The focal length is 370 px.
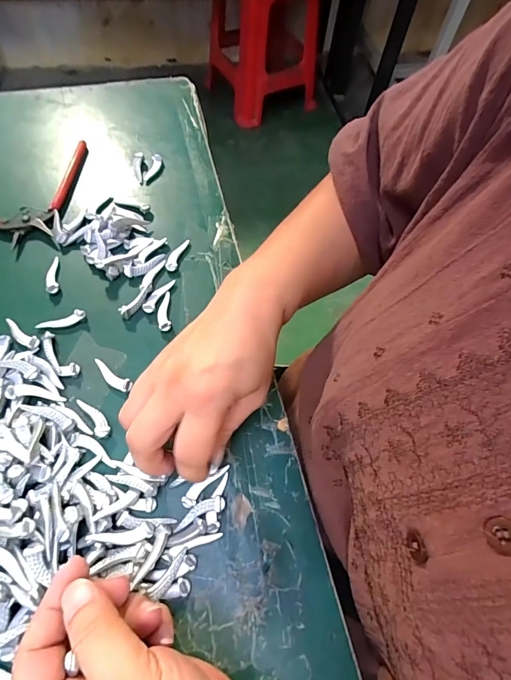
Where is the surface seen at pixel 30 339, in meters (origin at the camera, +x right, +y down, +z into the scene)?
(-0.182, 0.000, 0.303)

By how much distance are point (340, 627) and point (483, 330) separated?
0.197 metres

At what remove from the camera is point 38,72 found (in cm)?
158.2

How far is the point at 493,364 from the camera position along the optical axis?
0.156 meters

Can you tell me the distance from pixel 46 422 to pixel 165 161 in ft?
0.987

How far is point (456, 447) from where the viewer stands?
6.33 inches

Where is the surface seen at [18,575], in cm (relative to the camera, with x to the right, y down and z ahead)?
(-13.8, 13.8, 20.9)

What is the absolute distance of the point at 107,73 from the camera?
172.4 centimetres

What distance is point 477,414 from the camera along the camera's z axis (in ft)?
0.517

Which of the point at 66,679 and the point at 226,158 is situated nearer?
the point at 66,679

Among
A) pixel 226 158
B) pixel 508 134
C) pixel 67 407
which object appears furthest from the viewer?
pixel 226 158

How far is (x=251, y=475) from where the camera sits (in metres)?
0.261

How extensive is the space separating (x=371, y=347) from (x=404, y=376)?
28 mm

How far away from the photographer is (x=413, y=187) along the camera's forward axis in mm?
252

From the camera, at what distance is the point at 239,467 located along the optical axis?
264 mm

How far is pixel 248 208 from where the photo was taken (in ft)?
4.745

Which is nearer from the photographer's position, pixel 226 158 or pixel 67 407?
pixel 67 407

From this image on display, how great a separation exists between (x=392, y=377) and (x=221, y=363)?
3.70 inches

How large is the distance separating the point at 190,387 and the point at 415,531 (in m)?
0.133

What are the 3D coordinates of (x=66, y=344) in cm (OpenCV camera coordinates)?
(-15.4, 0.4, 30.5)

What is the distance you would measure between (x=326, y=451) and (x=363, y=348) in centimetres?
7.4

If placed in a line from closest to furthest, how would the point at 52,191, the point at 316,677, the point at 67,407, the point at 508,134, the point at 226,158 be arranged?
the point at 508,134
the point at 316,677
the point at 67,407
the point at 52,191
the point at 226,158

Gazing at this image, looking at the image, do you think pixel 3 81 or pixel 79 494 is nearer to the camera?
pixel 79 494
